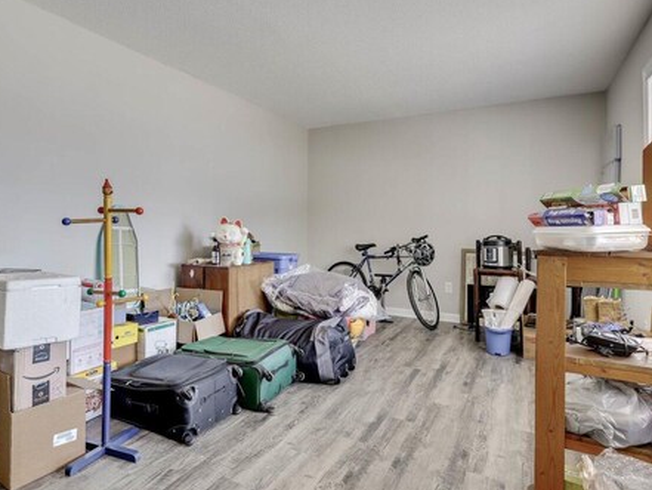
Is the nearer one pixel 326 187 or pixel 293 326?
pixel 293 326

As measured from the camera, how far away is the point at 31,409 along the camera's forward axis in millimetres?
1724

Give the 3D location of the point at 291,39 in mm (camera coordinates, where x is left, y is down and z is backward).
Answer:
(256, -1490, -3050)

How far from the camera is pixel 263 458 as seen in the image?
6.60ft

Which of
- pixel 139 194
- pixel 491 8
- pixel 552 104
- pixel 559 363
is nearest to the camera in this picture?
pixel 559 363

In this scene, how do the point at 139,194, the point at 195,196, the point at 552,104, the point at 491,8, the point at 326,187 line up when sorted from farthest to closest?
1. the point at 326,187
2. the point at 552,104
3. the point at 195,196
4. the point at 139,194
5. the point at 491,8

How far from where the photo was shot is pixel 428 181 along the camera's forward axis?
519 cm

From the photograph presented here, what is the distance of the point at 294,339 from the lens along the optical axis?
3.15m

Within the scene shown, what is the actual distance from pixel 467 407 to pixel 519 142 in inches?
127

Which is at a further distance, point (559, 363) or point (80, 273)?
point (80, 273)

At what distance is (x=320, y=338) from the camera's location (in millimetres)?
3096

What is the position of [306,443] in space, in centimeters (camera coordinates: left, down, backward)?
(11, 103, -218)

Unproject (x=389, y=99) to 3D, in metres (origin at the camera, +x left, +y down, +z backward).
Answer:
(-0.66, -1.55, -4.56)

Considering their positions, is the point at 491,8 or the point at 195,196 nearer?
the point at 491,8

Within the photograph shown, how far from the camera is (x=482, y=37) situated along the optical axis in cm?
310

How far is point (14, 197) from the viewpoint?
2.44 m

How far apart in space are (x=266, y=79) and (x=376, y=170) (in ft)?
6.74

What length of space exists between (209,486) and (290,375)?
1.20 meters

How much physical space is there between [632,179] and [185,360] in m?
3.40

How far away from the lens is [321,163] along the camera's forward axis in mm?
5789

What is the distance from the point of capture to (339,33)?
297cm

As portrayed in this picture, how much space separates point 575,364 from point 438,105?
384 cm

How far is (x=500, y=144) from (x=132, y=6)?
3909 millimetres
